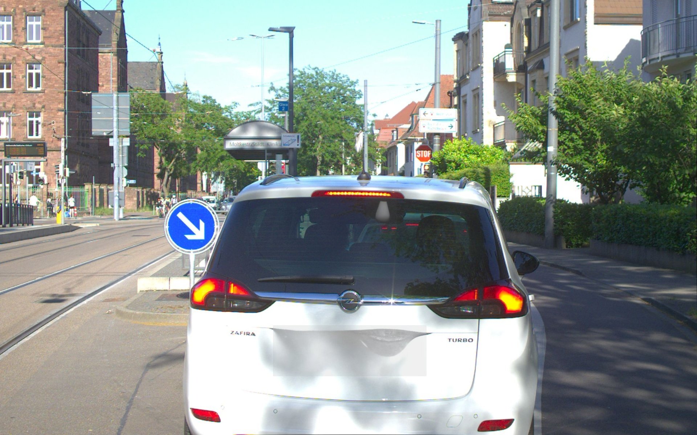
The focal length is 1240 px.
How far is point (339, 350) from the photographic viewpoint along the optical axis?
5843 millimetres

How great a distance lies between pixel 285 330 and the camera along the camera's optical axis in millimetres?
5830

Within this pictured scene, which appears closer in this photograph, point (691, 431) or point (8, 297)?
point (691, 431)

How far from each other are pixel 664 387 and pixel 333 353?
5.44 m

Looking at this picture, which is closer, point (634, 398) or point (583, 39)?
point (634, 398)

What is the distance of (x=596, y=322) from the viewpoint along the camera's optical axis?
15.6 m

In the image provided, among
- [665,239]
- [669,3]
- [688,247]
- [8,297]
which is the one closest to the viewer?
[8,297]

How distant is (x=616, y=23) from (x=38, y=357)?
41.1m

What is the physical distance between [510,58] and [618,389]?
187 ft

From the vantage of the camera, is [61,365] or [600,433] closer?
[600,433]

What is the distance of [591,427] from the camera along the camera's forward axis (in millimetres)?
8599

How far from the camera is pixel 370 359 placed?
19.5 feet

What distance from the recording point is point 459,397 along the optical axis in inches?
227

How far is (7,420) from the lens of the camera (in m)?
8.52

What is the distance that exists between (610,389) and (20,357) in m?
5.45

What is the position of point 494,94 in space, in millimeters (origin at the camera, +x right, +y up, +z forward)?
(8001, 6397, 67108)

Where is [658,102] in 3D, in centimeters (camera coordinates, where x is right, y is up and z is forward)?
(758, 268, 3020)

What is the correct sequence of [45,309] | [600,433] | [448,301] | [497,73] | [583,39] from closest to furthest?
[448,301] → [600,433] → [45,309] → [583,39] → [497,73]

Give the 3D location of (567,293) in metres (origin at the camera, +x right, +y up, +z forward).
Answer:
(3.58, -1.30, 20.10)

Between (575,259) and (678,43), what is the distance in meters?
12.1

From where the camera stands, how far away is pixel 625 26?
49526mm

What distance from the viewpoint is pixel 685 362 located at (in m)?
12.1

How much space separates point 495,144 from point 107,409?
5162 centimetres
